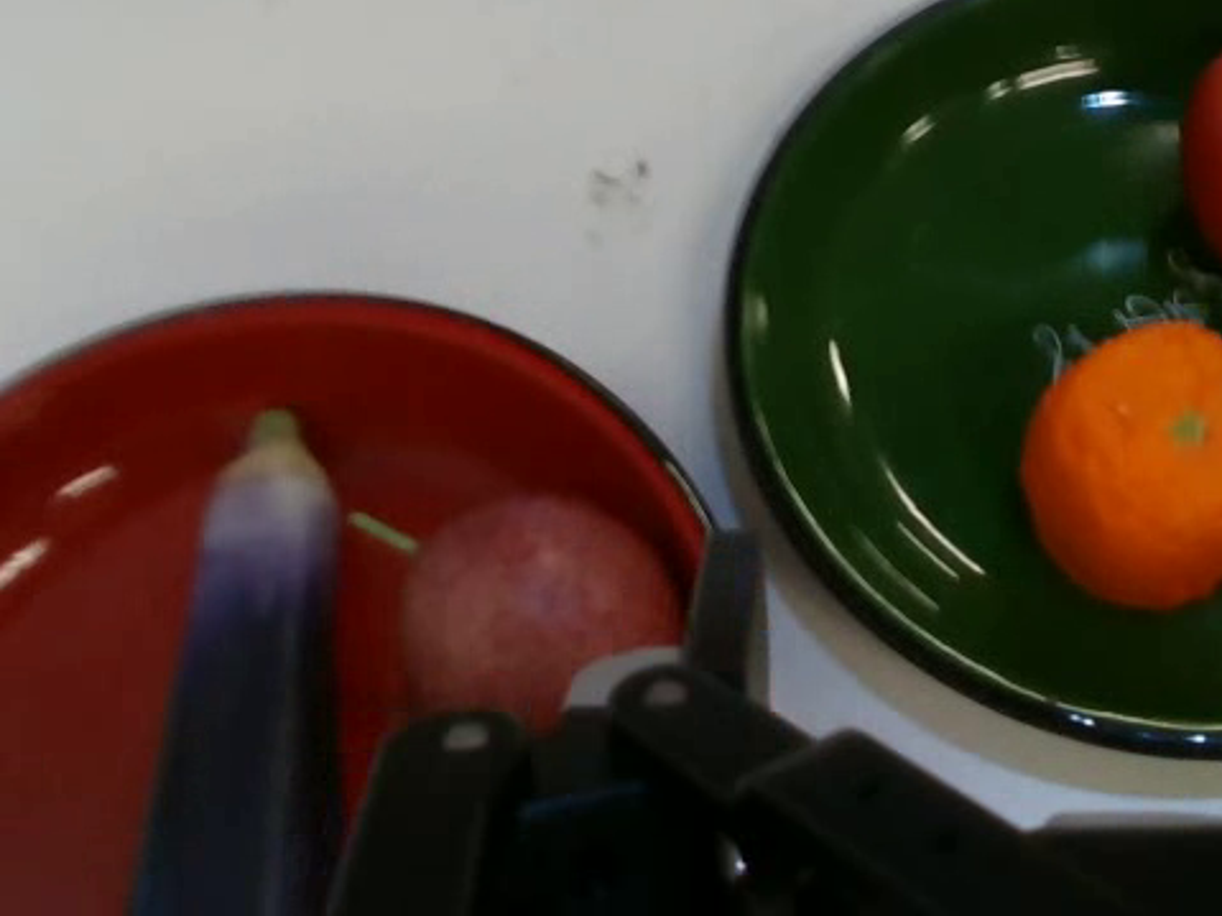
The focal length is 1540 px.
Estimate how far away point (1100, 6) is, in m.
0.438
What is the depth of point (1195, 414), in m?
0.347
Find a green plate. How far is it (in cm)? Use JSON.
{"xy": [960, 213], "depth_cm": 43.1}
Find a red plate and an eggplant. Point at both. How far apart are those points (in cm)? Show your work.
Red plate: at (434, 412), depth ≈ 40.0 cm
Eggplant: at (241, 840), depth ≈ 32.7 cm
Difference in the image plane ≈ 8.8 cm
Depth difference = 40.0 − 32.7 = 7.3 cm
Total distance = √(difference in the image plane² + depth difference²) = √(8.8² + 7.3²) = 11.4 cm
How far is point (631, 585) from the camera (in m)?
0.343
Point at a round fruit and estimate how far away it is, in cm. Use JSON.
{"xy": [1159, 463], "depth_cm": 34.3}
